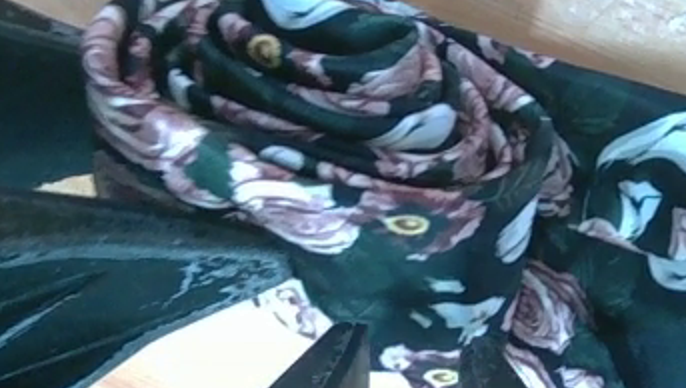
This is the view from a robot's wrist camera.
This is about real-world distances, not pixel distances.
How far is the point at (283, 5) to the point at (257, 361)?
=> 0.117 m
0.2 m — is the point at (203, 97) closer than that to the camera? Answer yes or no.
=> yes
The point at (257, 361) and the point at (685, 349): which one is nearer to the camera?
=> the point at (685, 349)
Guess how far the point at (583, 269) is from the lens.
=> 0.150 m
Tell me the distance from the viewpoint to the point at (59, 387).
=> 0.157 m
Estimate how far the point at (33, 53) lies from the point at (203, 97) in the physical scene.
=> 0.037 m
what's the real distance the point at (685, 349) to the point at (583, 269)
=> 0.023 m
